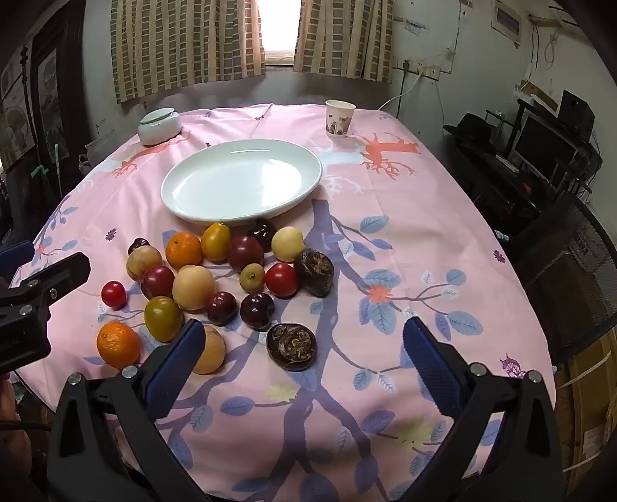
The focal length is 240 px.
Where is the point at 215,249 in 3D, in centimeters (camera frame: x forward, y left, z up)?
(24.5, 9.7, 0.3)

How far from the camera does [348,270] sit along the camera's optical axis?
0.852 feet

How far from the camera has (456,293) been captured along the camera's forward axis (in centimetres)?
23.1

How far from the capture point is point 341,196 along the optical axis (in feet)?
1.146

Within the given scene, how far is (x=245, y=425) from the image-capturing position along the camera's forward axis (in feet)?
0.435

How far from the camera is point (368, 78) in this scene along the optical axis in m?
0.858

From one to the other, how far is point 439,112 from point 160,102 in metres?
1.623

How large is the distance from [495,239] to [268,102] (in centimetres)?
120.7

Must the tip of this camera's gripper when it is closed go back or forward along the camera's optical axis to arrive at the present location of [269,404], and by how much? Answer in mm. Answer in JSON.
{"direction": "forward", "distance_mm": 19}

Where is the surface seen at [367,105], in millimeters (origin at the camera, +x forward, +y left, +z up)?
(1063, -331, 786)

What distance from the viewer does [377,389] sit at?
0.168 m

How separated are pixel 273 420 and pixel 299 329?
0.261 ft

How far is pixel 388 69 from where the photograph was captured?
2.705 feet

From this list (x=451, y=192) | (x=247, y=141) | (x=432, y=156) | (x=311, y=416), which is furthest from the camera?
(x=432, y=156)

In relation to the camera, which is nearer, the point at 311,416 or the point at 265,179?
the point at 311,416

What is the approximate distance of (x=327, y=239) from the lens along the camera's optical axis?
0.947 feet

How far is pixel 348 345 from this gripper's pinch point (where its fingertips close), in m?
0.093

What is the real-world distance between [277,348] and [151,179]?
42.1 cm

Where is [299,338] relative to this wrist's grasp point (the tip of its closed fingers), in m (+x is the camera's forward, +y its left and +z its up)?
(0.057, 0.006, -0.034)

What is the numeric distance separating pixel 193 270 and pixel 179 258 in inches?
1.72

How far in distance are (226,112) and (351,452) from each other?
2.852 ft

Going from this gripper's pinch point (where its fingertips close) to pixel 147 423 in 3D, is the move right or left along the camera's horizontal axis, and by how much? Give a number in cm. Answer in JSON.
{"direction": "left", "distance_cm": 4.3}

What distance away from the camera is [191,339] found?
3.54 inches

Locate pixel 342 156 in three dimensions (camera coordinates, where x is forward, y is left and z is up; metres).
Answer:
(0.442, -0.074, 0.190)

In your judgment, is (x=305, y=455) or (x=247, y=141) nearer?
(x=305, y=455)

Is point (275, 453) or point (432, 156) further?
point (432, 156)

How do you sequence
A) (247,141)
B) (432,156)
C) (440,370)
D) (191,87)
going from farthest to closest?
(191,87), (432,156), (247,141), (440,370)
